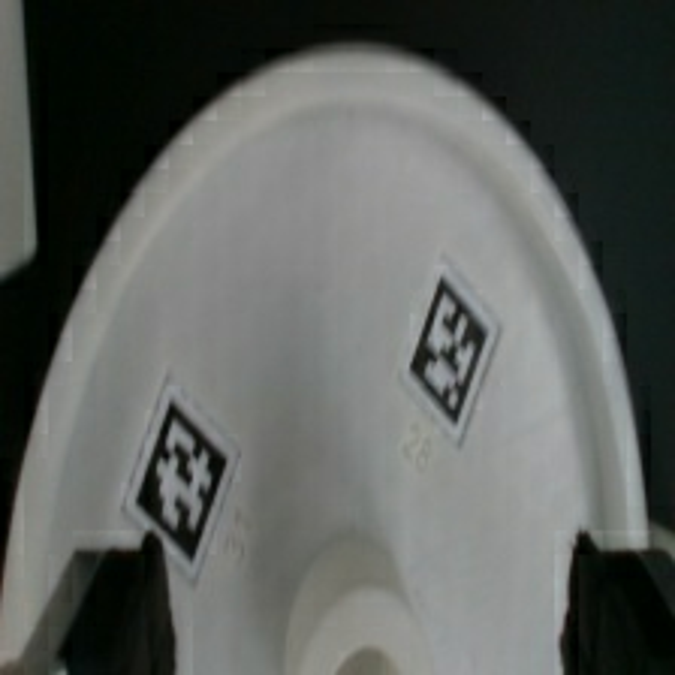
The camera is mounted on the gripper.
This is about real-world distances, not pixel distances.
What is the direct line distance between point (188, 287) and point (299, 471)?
5.2 cm

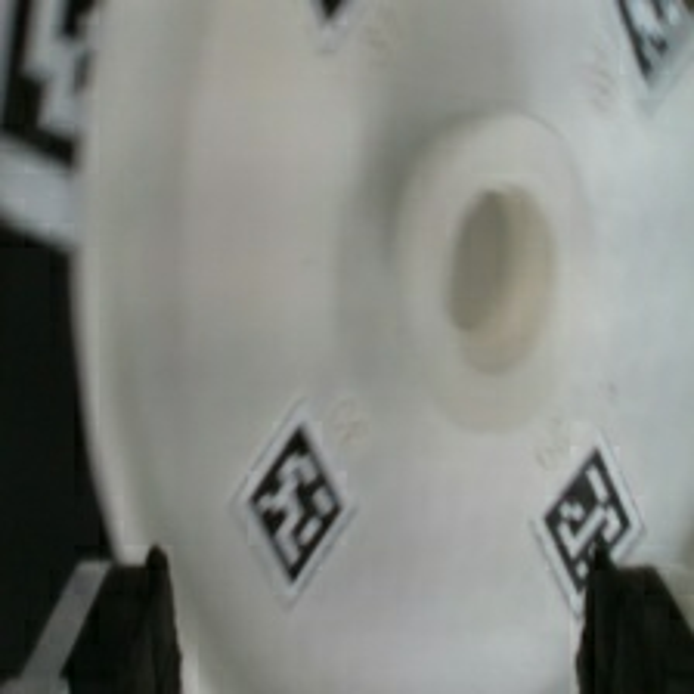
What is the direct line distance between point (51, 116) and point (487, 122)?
11.6 cm

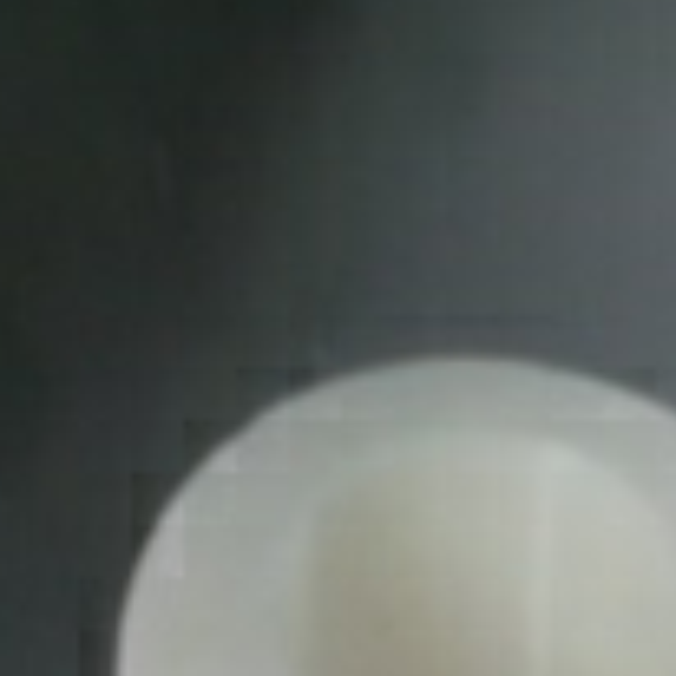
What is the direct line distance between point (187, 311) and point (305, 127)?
2.3 cm

